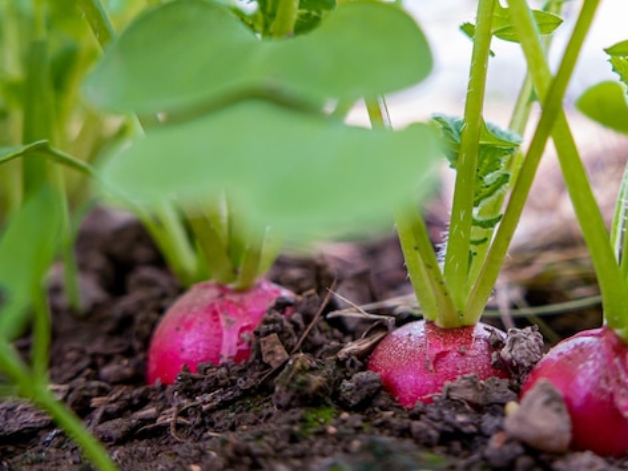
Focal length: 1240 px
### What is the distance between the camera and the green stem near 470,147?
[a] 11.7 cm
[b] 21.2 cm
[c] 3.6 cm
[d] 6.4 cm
[b] 21.2 cm

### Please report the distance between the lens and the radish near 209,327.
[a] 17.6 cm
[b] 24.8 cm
[b] 24.8 cm

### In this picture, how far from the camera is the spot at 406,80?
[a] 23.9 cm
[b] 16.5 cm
[b] 16.5 cm

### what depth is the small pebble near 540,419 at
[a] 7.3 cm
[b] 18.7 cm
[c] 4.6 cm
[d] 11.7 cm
[b] 18.7 cm

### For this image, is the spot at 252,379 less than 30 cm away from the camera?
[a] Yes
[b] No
[a] Yes

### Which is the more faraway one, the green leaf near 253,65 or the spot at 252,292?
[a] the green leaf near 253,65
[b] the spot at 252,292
[b] the spot at 252,292

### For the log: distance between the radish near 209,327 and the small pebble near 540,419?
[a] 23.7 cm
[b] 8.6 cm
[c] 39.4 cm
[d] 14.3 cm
[b] 8.6 cm

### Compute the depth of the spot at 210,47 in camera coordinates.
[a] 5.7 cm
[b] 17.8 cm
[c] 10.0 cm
[b] 17.8 cm

